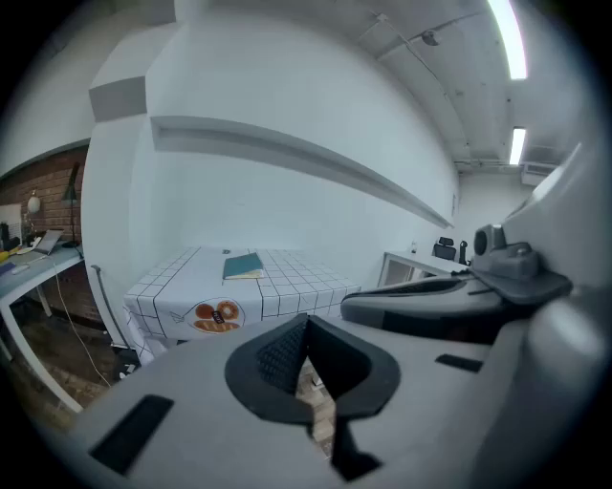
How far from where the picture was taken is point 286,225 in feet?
3.326

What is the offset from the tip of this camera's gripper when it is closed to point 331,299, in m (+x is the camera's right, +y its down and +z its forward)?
(0.084, 0.152, 0.400)

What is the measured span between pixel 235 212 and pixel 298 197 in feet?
1.462

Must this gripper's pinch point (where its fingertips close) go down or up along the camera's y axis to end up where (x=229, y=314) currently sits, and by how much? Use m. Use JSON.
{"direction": "down", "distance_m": 0.144}

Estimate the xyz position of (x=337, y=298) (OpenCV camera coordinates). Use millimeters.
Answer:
(117, 208, 523)

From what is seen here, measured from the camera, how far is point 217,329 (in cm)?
34.0

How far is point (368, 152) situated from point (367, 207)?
0.520 metres

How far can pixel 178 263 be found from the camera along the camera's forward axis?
19.66 inches

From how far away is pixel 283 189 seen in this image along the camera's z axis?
950 mm

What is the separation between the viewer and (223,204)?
0.800 meters

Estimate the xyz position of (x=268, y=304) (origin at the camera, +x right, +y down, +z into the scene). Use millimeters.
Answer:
(-112, 177, 398)

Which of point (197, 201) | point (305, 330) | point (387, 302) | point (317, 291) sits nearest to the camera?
point (387, 302)

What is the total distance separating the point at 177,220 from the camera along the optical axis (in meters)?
0.689

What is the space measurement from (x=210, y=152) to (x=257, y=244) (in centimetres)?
66.5

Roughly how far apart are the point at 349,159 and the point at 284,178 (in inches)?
19.80

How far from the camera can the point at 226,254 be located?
72.9 cm

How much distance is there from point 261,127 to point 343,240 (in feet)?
3.471

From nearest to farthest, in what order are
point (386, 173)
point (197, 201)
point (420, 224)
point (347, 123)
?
point (197, 201)
point (347, 123)
point (386, 173)
point (420, 224)

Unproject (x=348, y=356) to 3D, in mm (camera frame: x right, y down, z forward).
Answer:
(22, 59, 63)

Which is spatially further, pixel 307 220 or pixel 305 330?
pixel 307 220

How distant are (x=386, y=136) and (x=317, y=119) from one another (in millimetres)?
806

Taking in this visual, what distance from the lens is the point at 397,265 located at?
5.777ft

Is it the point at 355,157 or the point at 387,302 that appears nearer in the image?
the point at 387,302

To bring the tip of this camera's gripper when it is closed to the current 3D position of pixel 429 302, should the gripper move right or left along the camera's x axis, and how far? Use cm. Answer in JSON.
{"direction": "right", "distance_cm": 5.4}

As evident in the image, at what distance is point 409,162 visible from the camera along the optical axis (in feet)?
4.399

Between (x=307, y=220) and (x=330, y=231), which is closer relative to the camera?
(x=307, y=220)

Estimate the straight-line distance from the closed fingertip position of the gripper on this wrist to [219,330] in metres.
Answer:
0.401
